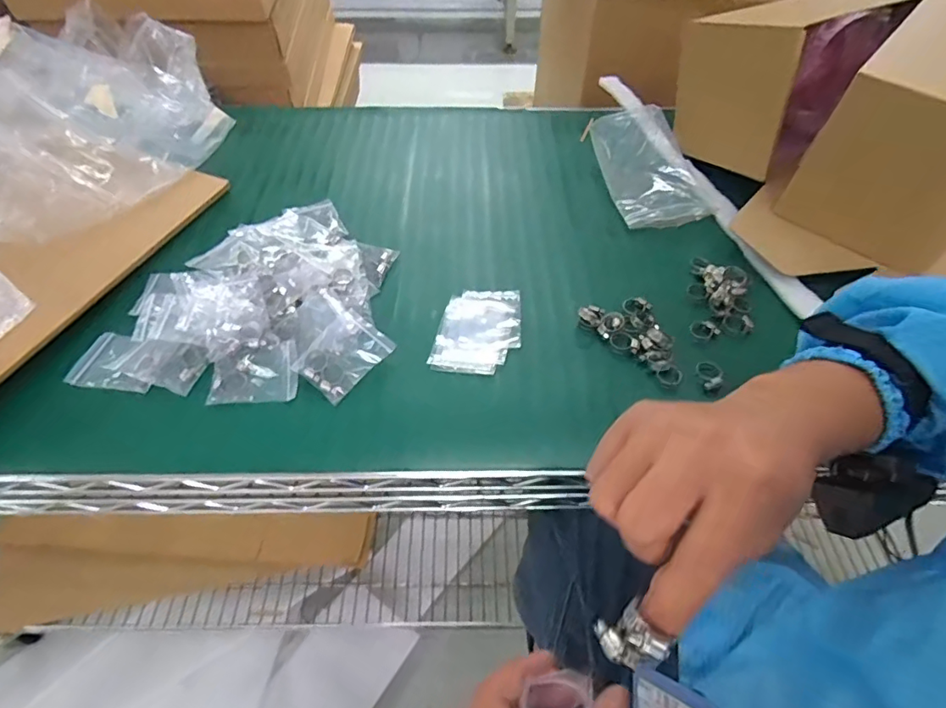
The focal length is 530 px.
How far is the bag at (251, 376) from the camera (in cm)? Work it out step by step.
Opposite edges: (212, 375), (298, 375)
Real size ~ 7.8 cm
Apparent size = 298 - 212 = 86 px
Depth = focal length * real size / apparent size = 530 * 7.8 / 86 = 48.1 cm
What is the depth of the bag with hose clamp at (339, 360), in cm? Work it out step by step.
Opposite edges: (297, 310), (367, 374)
Real size ~ 8.8 cm
Apparent size = sqrt((367 - 297)**2 + (374 - 310)**2) = 95 px
Depth = focal length * real size / apparent size = 530 * 8.8 / 95 = 49.1 cm
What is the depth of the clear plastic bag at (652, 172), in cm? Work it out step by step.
Opposite edges: (613, 112), (676, 226)
Real size ~ 16.8 cm
Apparent size = sqrt((676 - 613)**2 + (226 - 112)**2) = 130 px
Depth = focal length * real size / apparent size = 530 * 16.8 / 130 = 68.5 cm
